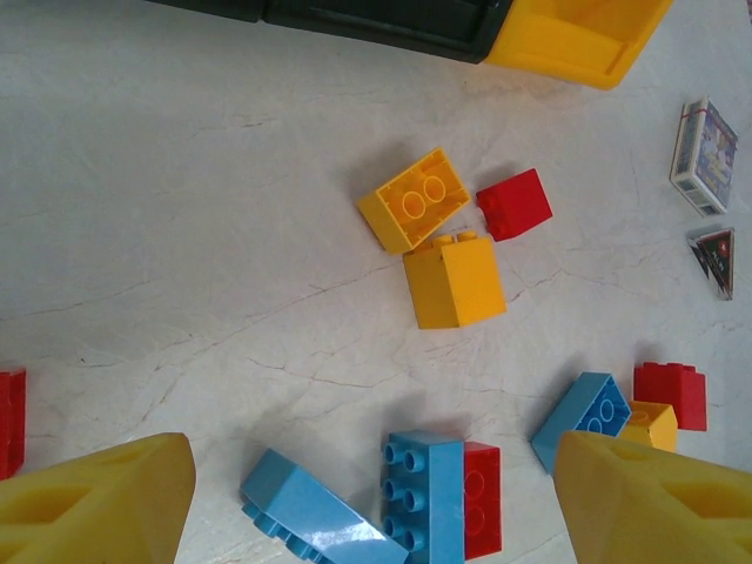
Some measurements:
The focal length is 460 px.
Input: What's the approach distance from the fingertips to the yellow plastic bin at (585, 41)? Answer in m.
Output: Still 0.233 m.
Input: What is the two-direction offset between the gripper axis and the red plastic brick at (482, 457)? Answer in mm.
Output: The sideways and vertical offset from the gripper's axis to the red plastic brick at (482, 457) is 54 mm right and 99 mm down.
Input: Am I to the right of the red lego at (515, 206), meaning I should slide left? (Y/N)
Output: N
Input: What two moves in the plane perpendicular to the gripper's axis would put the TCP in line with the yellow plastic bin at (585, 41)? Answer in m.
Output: It's 0.126 m right and 0.082 m up in the gripper's frame.
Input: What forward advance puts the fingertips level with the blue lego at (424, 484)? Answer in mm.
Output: The blue lego at (424, 484): 69 mm.
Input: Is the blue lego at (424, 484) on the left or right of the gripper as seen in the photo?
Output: Easy: right.
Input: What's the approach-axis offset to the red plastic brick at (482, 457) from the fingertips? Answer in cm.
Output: The red plastic brick at (482, 457): 9.3 cm.
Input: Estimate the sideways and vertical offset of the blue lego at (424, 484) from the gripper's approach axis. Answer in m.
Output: The alignment correction needed for the blue lego at (424, 484) in the end effector's frame is 0.023 m right and 0.089 m down.
